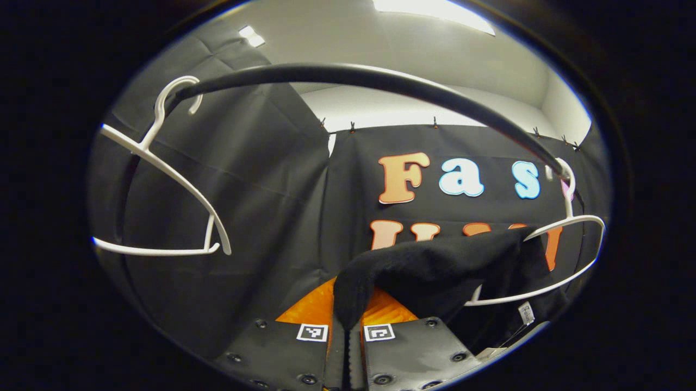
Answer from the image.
pixel 275,252 depth from viewpoint: 70.2 centimetres.
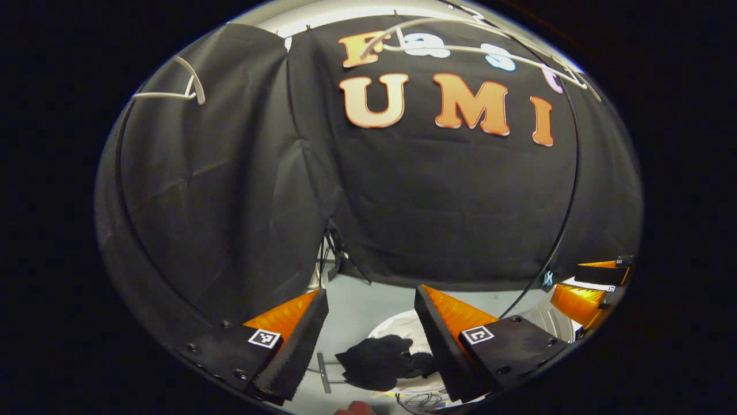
pixel 494,200 depth from viewpoint: 75.0 centimetres.
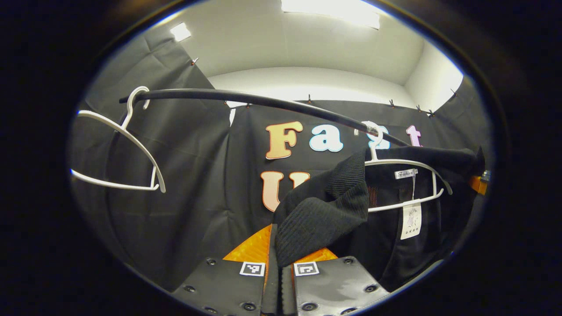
pixel 376,96 depth from viewpoint: 102.6 centimetres.
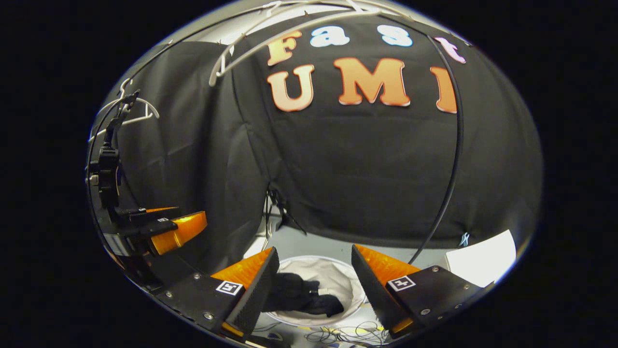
pixel 341,220 depth from viewpoint: 108.9 centimetres.
